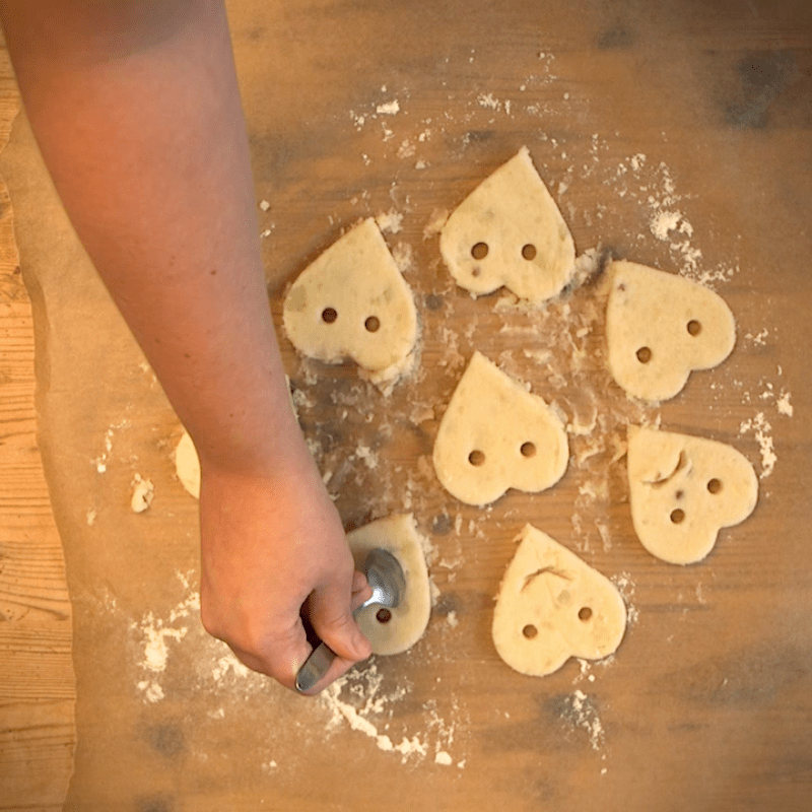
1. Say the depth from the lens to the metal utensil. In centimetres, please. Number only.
64.2
